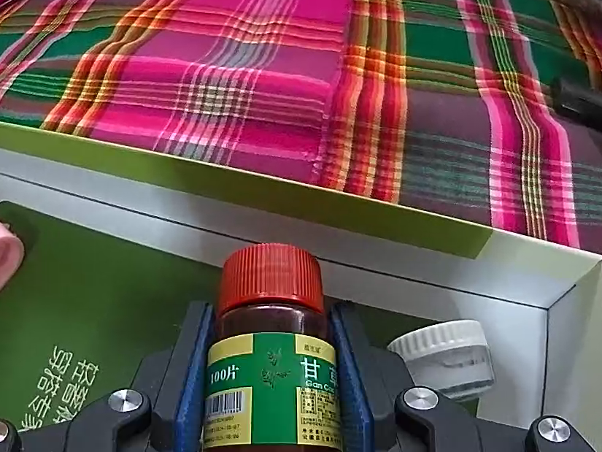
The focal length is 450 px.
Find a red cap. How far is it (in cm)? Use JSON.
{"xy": [271, 270], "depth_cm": 10.9}
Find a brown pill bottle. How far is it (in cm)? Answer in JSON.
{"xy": [271, 372], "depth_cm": 9.0}
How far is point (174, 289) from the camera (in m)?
0.137
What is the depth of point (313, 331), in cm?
9.9
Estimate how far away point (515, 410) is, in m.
0.108
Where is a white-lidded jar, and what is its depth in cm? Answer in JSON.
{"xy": [446, 355], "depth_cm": 9.7}
